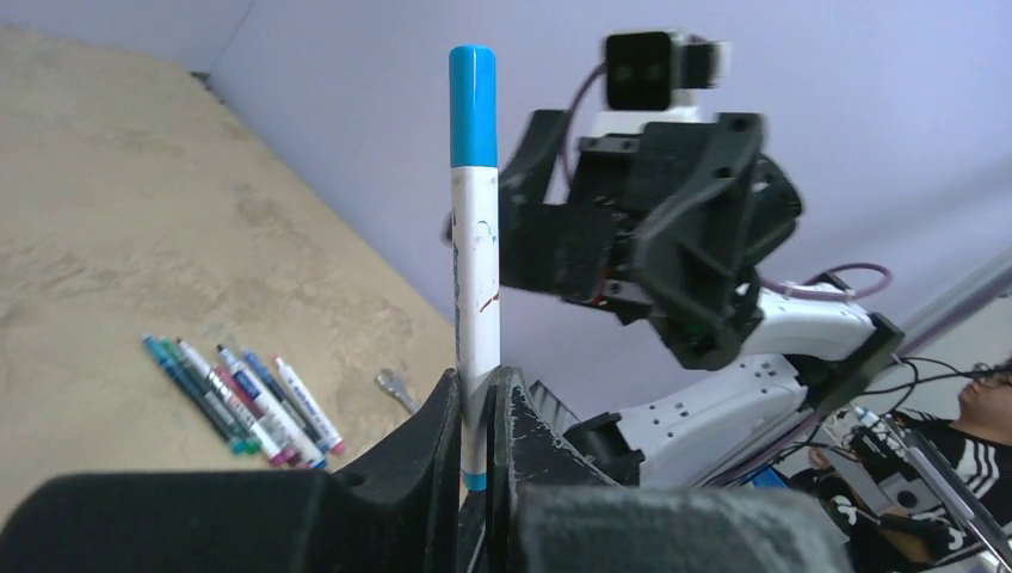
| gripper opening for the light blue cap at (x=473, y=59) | 12 mm |
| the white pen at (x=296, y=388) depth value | 461 mm |
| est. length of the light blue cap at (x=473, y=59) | 30 mm |
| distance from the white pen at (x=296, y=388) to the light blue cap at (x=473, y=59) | 407 mm |
